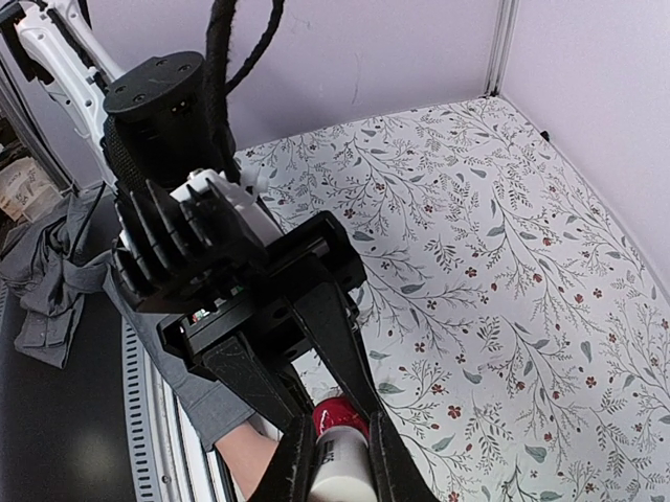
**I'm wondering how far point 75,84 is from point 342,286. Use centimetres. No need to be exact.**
That's roughly 27 centimetres.

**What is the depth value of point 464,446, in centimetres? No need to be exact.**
Depth: 35 centimetres.

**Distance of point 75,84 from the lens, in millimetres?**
About 214 millimetres.

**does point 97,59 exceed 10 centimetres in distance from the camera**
yep

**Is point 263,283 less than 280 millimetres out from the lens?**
yep

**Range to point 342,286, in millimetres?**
That's 179 millimetres.

